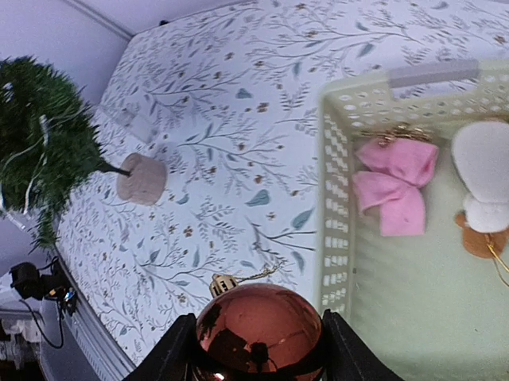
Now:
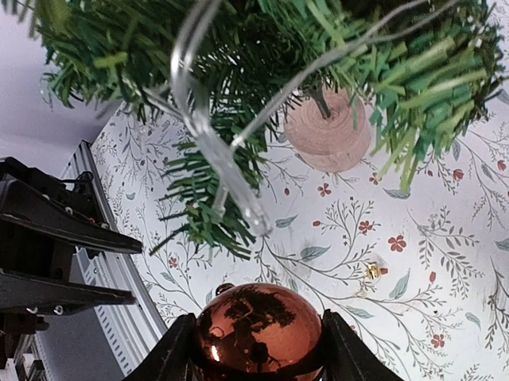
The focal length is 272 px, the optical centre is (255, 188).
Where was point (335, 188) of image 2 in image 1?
[156, 213]
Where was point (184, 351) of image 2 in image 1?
on the gripper
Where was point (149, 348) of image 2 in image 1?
[110, 358]
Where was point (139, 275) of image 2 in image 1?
[95, 311]
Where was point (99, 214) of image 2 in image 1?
[68, 283]
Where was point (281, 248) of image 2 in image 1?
[142, 259]
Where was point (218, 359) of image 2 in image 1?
moved
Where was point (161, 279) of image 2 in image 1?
[104, 307]
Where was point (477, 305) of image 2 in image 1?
[246, 253]
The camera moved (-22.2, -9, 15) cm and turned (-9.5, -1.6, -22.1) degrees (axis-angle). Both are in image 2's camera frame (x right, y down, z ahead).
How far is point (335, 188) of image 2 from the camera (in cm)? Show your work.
Match in image 1: (156, 213)
Lens distortion: too large to triangulate
Estimated depth ≈ 27.2 cm
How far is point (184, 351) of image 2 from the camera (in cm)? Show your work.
Match in image 1: it moves with the camera, so can't triangulate
Estimated depth ≈ 7.0 cm
